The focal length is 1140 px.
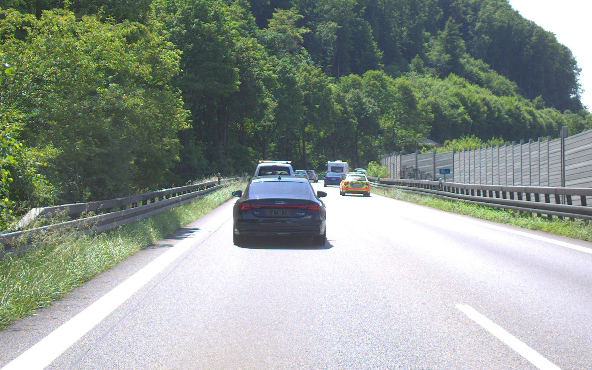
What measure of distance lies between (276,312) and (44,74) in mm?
12722

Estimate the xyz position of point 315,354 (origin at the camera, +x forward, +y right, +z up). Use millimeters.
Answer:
(9432, 158, -1396)

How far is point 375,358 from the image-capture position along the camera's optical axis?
9314mm

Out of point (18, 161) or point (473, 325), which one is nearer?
point (473, 325)

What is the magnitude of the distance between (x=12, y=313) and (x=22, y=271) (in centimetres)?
185

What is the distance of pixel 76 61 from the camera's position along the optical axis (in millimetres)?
23317

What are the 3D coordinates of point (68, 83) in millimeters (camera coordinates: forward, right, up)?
(23251, -4660, 2069)

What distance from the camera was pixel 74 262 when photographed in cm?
1428

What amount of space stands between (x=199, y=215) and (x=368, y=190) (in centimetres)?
4058

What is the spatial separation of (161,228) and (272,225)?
128 inches

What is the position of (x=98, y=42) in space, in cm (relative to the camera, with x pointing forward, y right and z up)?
(2403, -417, 300)

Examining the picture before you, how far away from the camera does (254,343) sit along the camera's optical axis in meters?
9.99

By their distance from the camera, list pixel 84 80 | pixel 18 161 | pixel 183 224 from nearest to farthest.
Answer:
pixel 18 161 → pixel 84 80 → pixel 183 224

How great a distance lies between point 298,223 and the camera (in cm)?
2161

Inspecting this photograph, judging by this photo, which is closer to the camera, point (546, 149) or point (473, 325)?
point (473, 325)

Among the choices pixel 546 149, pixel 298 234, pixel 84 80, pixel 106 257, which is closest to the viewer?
pixel 106 257

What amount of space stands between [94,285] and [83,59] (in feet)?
27.7

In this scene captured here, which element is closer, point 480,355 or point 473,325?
point 480,355

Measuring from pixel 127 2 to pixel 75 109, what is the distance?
9.41 metres

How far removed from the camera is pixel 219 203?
136 ft

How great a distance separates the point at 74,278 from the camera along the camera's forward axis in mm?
13842

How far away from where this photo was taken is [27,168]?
61.5 feet

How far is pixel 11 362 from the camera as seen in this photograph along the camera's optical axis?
896 cm
